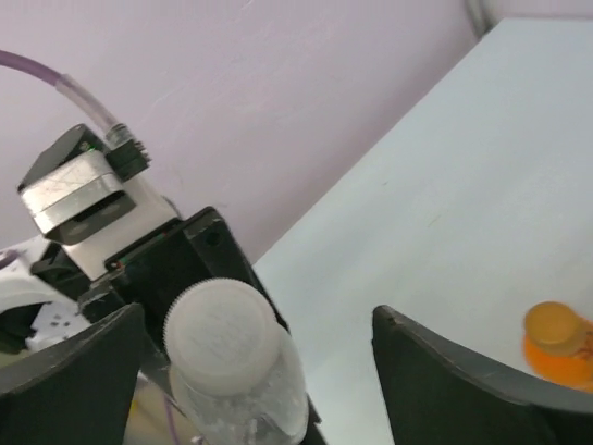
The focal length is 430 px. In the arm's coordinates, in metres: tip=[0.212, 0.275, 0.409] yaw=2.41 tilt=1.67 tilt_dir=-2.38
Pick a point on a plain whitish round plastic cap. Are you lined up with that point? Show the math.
Plain whitish round plastic cap: pixel (204, 342)
Where the gripper would land if lowered vertically: below the picture
Gap right in the picture ≈ -0.020 m
Gap up in the picture ≈ -0.006 m, after correcting for the viewing angle (in raw pixels, the point is above the landing spot)
Picture right, in the arm's axes = (cos(yaw), sin(yaw)) = (cos(2.41), sin(2.41)) = (-0.744, 0.668)
Picture up, in the arm's axes = (-sin(yaw), cos(yaw)) = (-0.668, -0.744)
Move = gap right × picture right + gap up × picture up = -0.020 × (-0.744, 0.668) + (-0.006) × (-0.668, -0.744) = (0.019, -0.009) m
Target = tip + move = (0.212, 0.275) + (0.019, -0.009) = (0.231, 0.266) m
Length of the move = √(0.019² + (-0.009)²) = 0.021 m
Lined up (within 0.02 m)? 0.021 ≥ 0.02, so no
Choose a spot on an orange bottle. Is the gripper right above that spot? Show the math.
Orange bottle: pixel (564, 343)
Where the gripper would land if lowered vertically: below the picture
Gap right in the picture ≈ 0.092 m
Gap up in the picture ≈ 0.100 m
Picture right, in the arm's axes = (cos(yaw), sin(yaw)) = (cos(2.41), sin(2.41)) = (-0.744, 0.668)
Picture up, in the arm's axes = (-sin(yaw), cos(yaw)) = (-0.668, -0.744)
Move = gap right × picture right + gap up × picture up = 0.092 × (-0.744, 0.668) + 0.100 × (-0.668, -0.744) = (-0.135, -0.013) m
Target = tip + move = (0.212, 0.275) + (-0.135, -0.013) = (0.077, 0.262) m
Length of the move = √((-0.135)² + (-0.013)²) = 0.136 m
Lined up (within 0.02 m)? 0.136 ≥ 0.02, so no
